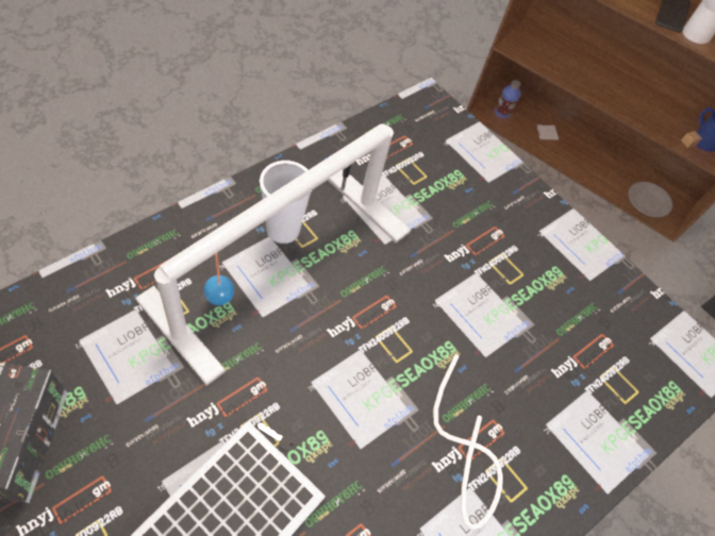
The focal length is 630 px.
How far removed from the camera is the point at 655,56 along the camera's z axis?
76.85 inches

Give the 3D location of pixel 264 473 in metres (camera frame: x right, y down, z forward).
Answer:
(-0.111, 0.245, 0.747)

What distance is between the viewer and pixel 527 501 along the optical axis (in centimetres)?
79.4

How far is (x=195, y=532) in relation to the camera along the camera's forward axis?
2.306 feet

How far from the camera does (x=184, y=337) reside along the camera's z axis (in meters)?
0.825

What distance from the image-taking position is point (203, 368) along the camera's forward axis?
2.648 ft

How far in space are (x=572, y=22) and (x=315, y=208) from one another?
4.773ft

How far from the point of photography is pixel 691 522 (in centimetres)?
164.8

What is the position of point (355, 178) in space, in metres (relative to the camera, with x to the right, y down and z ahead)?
(-0.003, -0.144, 1.019)

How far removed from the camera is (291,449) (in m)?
0.779

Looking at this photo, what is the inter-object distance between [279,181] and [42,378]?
1.252 ft

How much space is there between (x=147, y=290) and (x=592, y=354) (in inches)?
24.61

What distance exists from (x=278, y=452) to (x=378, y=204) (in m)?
0.409

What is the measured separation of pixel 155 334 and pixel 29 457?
0.216 m

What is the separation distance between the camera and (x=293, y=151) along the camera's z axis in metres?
1.029

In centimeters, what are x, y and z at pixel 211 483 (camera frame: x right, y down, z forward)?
(-17.2, 25.3, 73.5)

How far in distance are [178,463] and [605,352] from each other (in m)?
0.600

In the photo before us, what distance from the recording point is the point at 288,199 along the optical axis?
76.7cm
